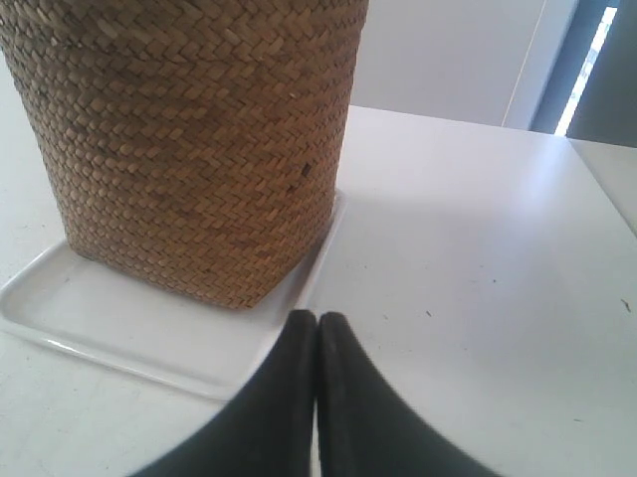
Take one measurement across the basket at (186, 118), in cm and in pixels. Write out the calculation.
Actual span ≈ 18.4 cm
Edge pixels: (43, 154), (338, 154)
Apparent span = 338 - 43 = 295 px
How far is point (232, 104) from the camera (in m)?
0.250
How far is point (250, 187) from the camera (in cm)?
28.4
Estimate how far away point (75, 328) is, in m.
0.319
